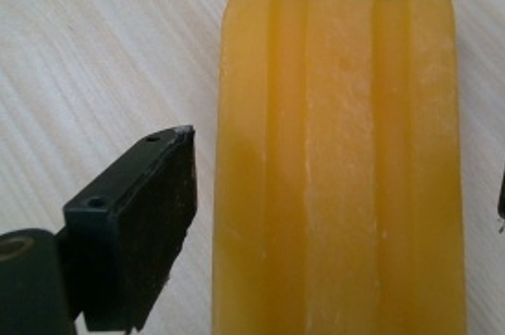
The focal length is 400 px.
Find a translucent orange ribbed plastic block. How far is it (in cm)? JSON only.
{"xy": [340, 243], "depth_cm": 11.2}
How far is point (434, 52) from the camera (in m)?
0.119
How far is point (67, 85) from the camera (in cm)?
14.5
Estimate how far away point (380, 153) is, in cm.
11.5
